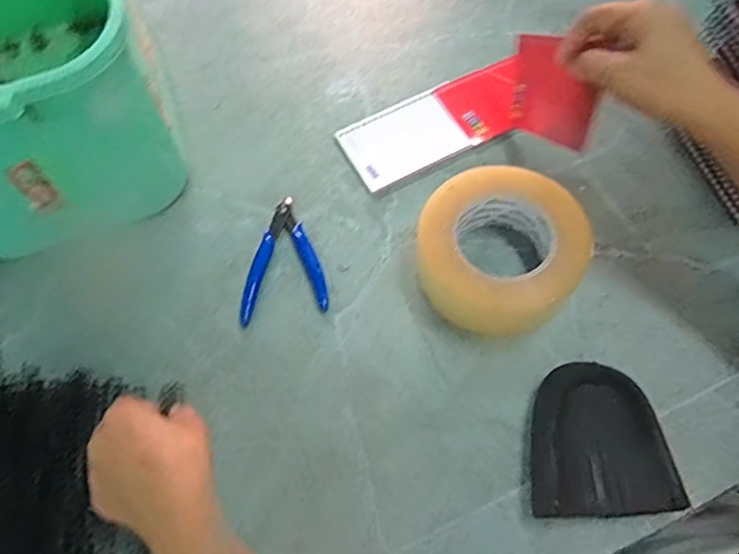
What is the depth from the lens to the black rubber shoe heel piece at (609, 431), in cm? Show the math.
Edges: (531, 499), (689, 499)
Actual size across the view ≈ 11.5 cm
Size in pixels = 689 - 531 = 158 px
Focal length ≈ 560 px
Depth = focal length · actual size / size in pixels = 560 · 11.5 / 158 = 40.8 cm
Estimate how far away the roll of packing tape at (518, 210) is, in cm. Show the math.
Edges: (416, 250), (594, 250)
Actual size across the view ≈ 14.5 cm
Size in pixels = 594 - 416 = 178 px
Depth = focal length · actual size / size in pixels = 560 · 14.5 / 178 = 45.6 cm
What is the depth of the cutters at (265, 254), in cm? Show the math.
Edges: (290, 198), (243, 328)
Actual size across the view ≈ 12.2 cm
Size in pixels = √((290 - 243)² + (328 - 198)²) = 138 px
Depth = focal length · actual size / size in pixels = 560 · 12.2 / 138 = 49.5 cm
